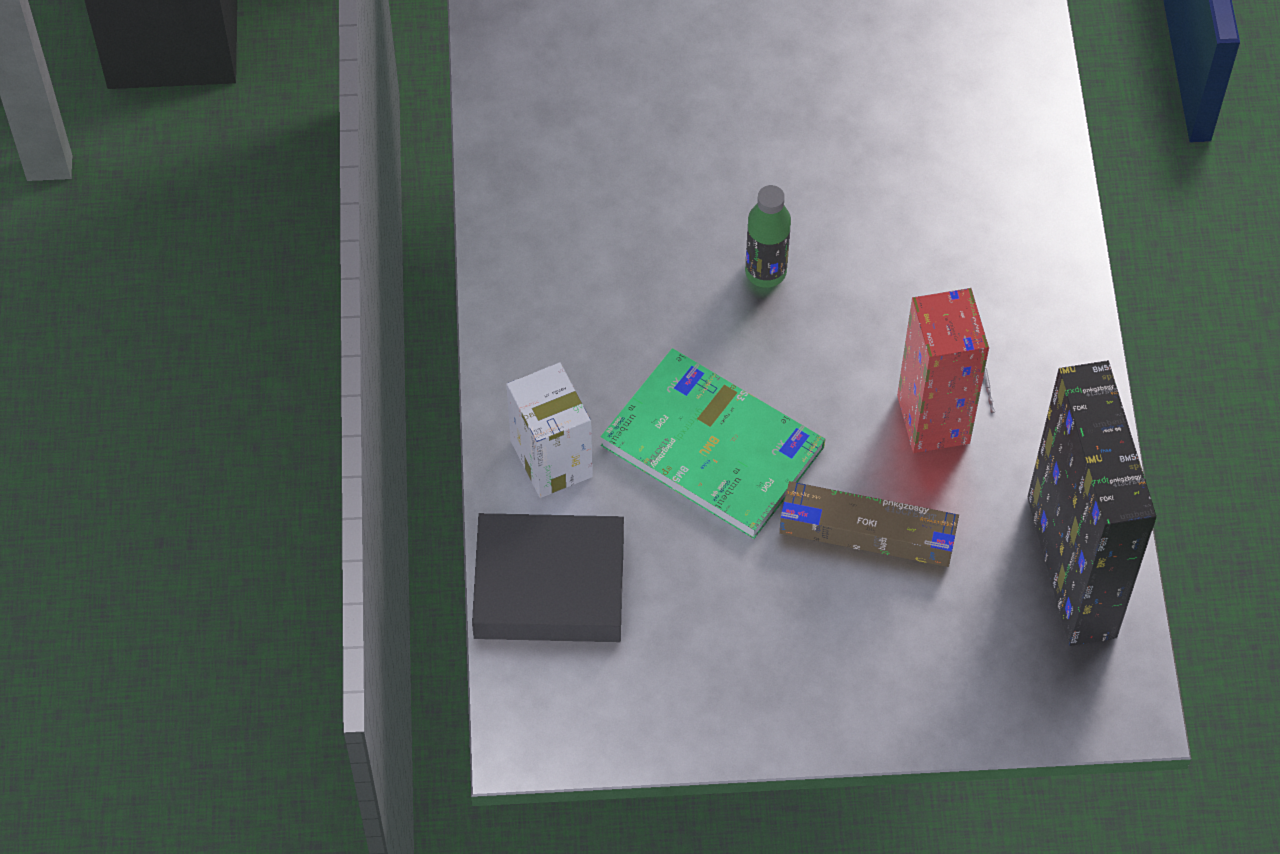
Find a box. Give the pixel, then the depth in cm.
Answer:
(942, 369), 311.6 cm

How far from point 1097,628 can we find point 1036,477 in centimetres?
17.9

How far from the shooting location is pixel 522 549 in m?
3.162

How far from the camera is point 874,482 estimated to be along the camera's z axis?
324.9 cm

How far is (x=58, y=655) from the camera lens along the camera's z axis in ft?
12.498

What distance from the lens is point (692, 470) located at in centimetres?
323.2

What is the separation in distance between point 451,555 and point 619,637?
78.1cm

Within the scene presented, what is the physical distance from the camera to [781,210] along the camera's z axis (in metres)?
3.271

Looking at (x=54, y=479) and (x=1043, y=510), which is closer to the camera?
(x=1043, y=510)

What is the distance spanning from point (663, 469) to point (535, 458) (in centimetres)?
15.3

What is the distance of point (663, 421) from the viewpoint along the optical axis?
128.48 inches

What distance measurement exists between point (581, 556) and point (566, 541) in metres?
0.025

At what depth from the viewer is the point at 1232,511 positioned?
391.8cm

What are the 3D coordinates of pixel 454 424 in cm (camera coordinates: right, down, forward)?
(-25.2, -0.3, 398.4)

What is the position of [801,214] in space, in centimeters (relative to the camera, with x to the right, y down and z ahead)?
(18.9, -24.9, 342.8)

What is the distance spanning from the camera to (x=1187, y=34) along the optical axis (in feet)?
13.762

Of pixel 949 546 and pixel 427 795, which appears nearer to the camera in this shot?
pixel 949 546
